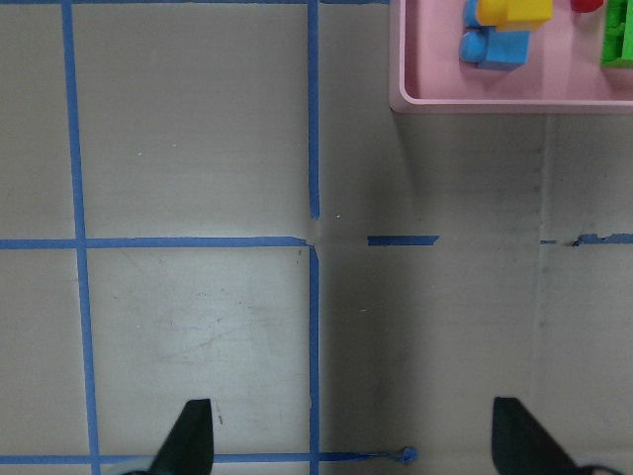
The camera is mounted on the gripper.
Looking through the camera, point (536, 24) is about 40 centimeters away.
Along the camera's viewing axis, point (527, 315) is 49 centimeters out.
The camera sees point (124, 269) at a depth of 48 centimeters.
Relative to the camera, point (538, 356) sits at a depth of 50 centimeters.
